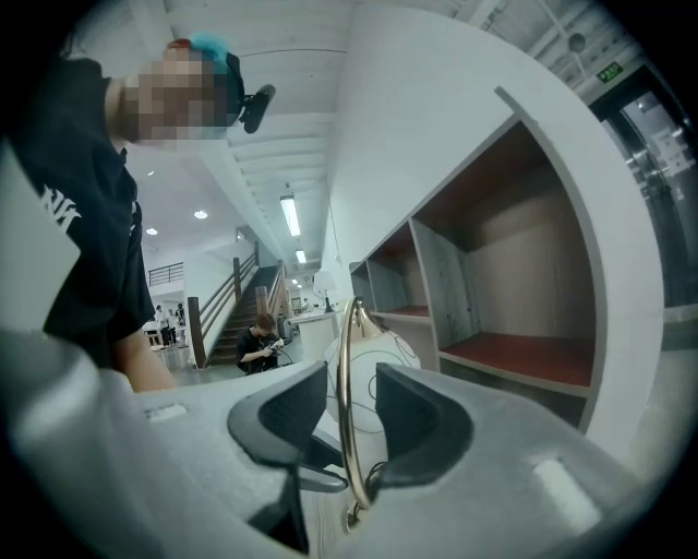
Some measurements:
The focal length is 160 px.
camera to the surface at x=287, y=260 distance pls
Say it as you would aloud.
four thousand six hundred eighty-seven millimetres
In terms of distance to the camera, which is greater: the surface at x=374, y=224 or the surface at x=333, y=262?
the surface at x=333, y=262
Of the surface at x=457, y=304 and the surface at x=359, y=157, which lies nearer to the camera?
the surface at x=457, y=304
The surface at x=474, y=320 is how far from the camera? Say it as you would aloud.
three hundred nine millimetres
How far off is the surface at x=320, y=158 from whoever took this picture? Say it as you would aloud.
one thousand eight hundred twenty-four millimetres
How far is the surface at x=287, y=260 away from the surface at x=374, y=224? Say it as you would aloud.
four thousand three hundred thirty-eight millimetres
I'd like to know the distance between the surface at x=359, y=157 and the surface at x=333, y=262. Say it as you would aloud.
one thousand seven hundred two millimetres
